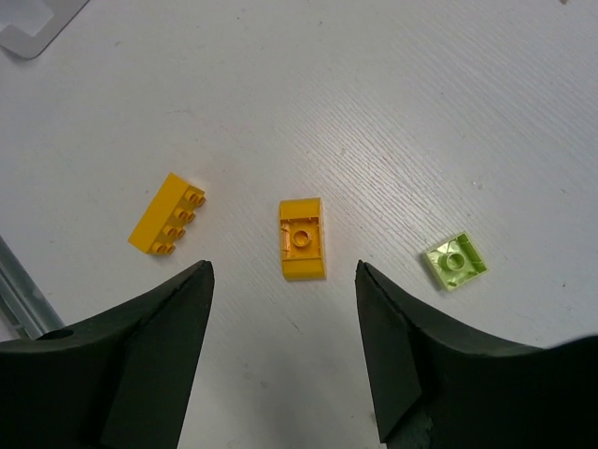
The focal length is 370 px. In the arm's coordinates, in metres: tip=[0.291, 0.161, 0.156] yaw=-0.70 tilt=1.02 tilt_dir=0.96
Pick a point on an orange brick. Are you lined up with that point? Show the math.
Orange brick: at (302, 238)
Where the gripper would land, going straight down: (314, 274)
Offset right in the image ≈ -0.010 m
Offset up in the image ≈ 0.027 m
Image right, in the arm's axes = (cos(yaw), sin(yaw)) = (cos(-0.70), sin(-0.70)) = (0.765, -0.644)
Image up, in the arm's axes = (-sin(yaw), cos(yaw)) = (0.644, 0.765)
Move = offset right × image right + offset up × image up = -0.010 × (0.765, -0.644) + 0.027 × (0.644, 0.765) = (0.010, 0.027) m
Target = tip + move = (0.291, 0.161) + (0.010, 0.027) = (0.301, 0.188) m
Length of the move = √(0.010² + 0.027²) = 0.029 m
Lined up (within 0.02 m)? 0.029 ≥ 0.02, so no
